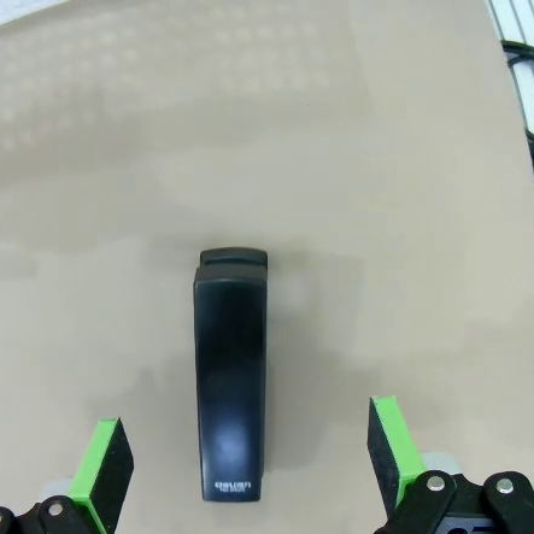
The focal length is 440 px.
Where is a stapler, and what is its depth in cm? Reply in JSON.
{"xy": [232, 375], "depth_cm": 17.1}
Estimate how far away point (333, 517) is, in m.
0.226
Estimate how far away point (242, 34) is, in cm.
20.1
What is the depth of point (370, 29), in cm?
19.6
